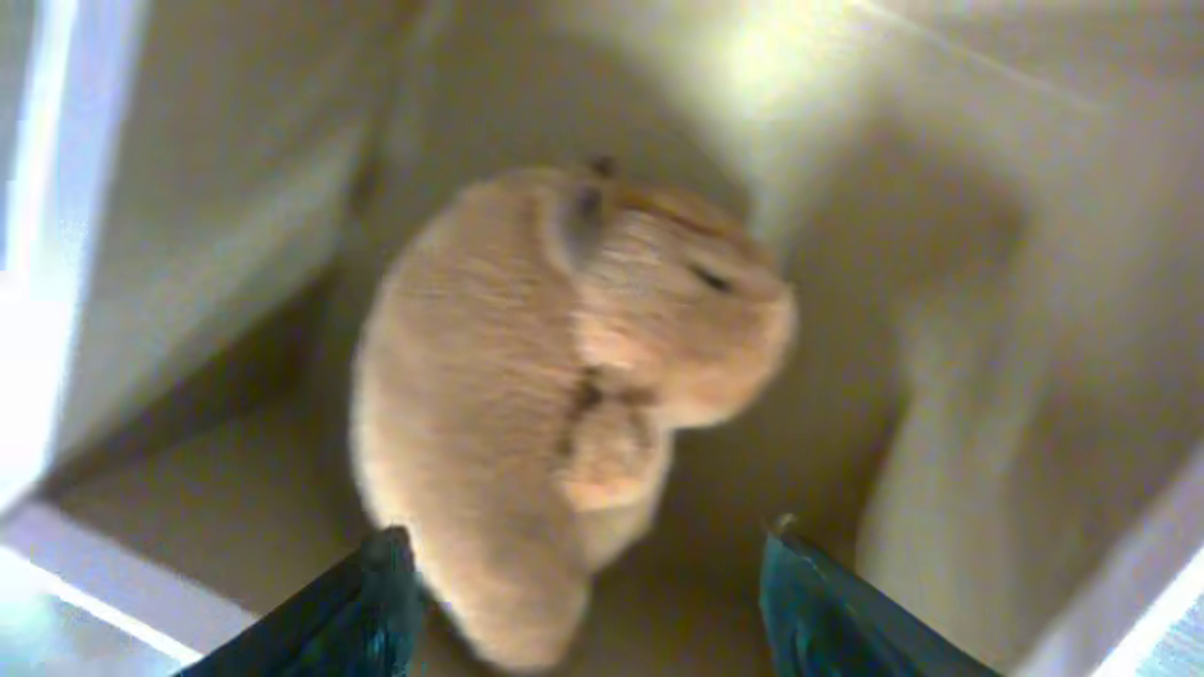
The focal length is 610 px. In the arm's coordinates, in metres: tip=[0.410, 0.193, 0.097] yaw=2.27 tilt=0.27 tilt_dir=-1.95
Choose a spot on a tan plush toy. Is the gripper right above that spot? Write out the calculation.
Tan plush toy: pixel (546, 414)
Spot straight below the gripper: (616, 479)
Gap right in the image: about -0.015 m
Gap up in the image: about 0.012 m
Image right, in the arm's axes = (cos(yaw), sin(yaw)) = (cos(2.27), sin(2.27)) = (-0.644, 0.765)
Image up, in the arm's axes = (-sin(yaw), cos(yaw)) = (-0.765, -0.644)
Move = gap right * image right + gap up * image up = -0.015 * (-0.644, 0.765) + 0.012 * (-0.765, -0.644) = (0.000, -0.019) m
New position = tip + move = (0.410, 0.193) + (0.000, -0.019) = (0.410, 0.174) m
Length of the move = sqrt(0.000^2 + (-0.019)^2) = 0.019 m
Lined up (within 0.02 m)? 0.019 < 0.02, so yes
